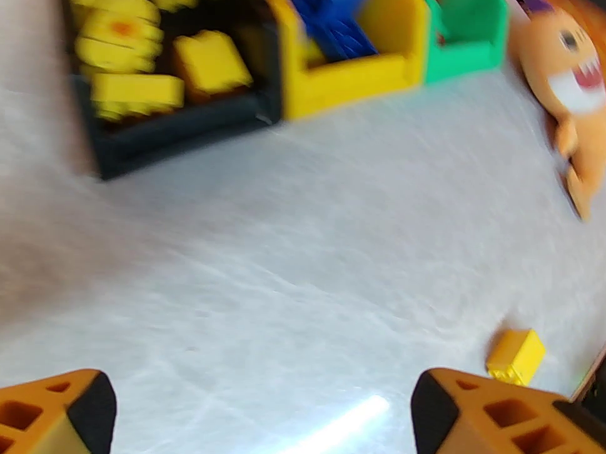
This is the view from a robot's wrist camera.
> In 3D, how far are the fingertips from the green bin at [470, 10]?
My estimate: 38.8 cm.
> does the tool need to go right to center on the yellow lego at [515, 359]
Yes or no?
yes
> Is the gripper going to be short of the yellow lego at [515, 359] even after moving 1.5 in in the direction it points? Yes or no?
yes
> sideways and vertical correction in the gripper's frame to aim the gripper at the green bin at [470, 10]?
Go 22.7 cm right and 7.5 cm up.
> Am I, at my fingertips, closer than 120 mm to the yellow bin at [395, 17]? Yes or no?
no
